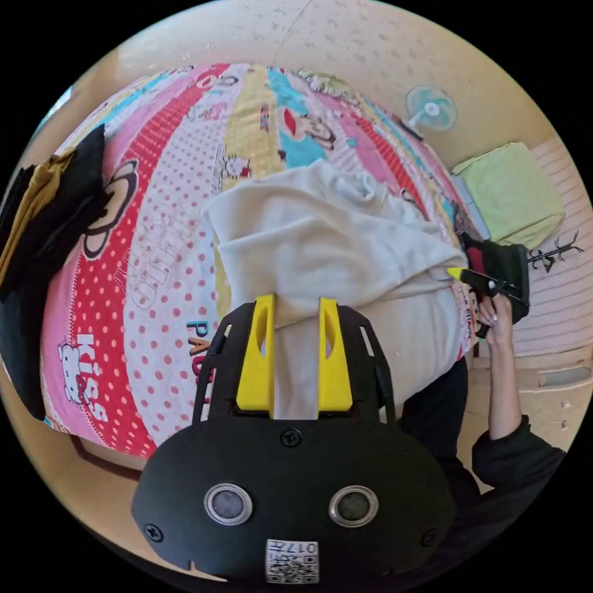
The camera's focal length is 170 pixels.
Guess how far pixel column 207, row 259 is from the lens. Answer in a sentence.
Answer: The range from the camera to pixel column 207, row 259 is 15.9 centimetres.
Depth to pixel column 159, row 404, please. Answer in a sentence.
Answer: The distance from the camera to pixel column 159, row 404 is 11.3 centimetres.
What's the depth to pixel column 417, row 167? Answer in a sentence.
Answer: The camera sees pixel column 417, row 167 at a depth of 45.0 centimetres.
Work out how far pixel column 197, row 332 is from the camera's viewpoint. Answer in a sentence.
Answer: Pixel column 197, row 332 appears at a camera distance of 14.0 centimetres.
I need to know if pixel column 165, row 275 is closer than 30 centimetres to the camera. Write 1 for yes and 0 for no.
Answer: 1
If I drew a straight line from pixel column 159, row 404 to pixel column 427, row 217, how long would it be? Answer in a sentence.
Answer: The segment joining pixel column 159, row 404 and pixel column 427, row 217 has a length of 61.9 centimetres.
